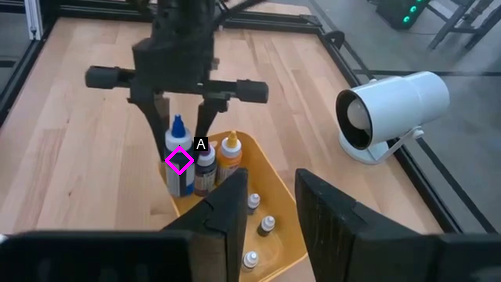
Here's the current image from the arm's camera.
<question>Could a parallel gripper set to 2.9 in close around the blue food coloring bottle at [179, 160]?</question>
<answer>yes</answer>
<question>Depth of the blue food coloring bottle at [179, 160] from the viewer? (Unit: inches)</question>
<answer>approx. 11.0 in</answer>
